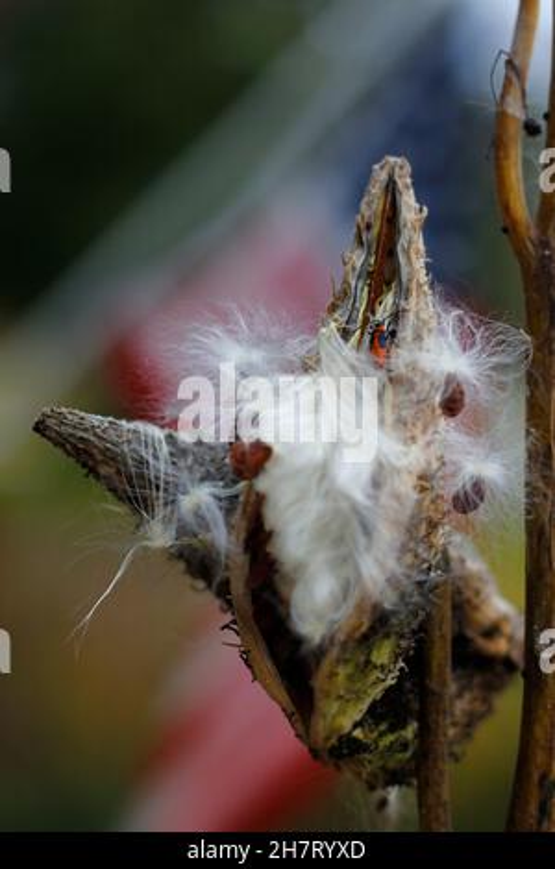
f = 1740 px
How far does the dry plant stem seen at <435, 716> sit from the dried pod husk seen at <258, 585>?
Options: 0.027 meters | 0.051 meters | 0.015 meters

0.051 meters

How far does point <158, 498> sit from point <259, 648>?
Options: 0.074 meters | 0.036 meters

0.036 meters

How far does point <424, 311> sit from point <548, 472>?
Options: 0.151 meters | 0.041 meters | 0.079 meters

0.041 meters

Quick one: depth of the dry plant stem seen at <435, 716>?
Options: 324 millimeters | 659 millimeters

324 millimeters

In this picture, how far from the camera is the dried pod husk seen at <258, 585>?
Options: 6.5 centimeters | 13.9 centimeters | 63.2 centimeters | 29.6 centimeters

29.6 centimeters

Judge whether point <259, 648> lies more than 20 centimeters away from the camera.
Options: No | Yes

Yes

